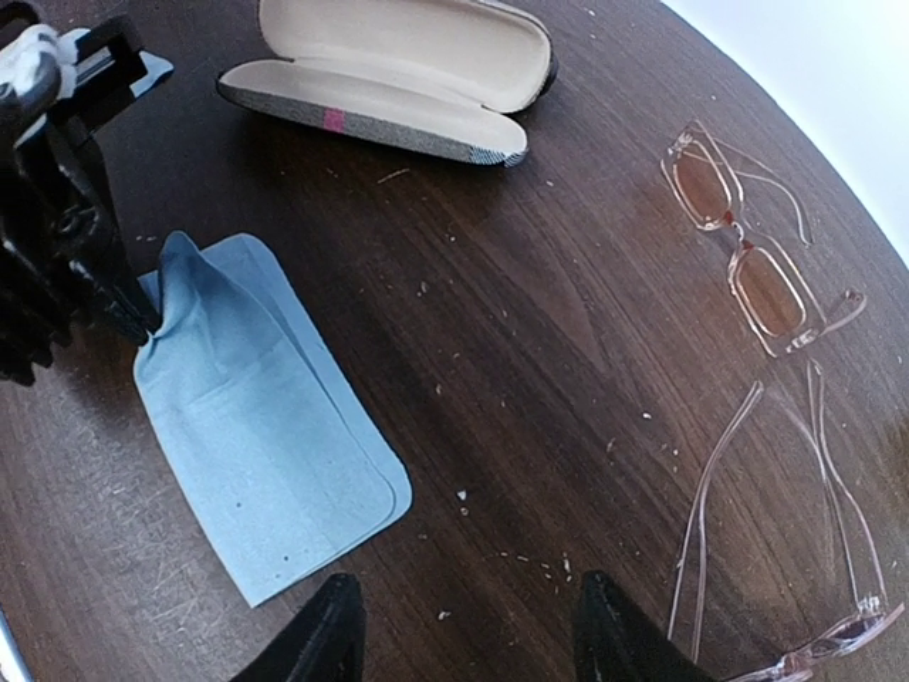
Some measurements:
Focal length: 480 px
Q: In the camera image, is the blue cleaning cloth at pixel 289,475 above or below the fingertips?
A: above
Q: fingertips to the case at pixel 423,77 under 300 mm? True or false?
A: true
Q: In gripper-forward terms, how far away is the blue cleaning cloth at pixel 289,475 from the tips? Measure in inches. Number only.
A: 2.4
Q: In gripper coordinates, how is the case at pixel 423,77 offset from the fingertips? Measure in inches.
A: left 0.9, then up 4.8, then forward 8.2
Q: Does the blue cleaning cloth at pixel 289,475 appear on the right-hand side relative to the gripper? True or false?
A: false
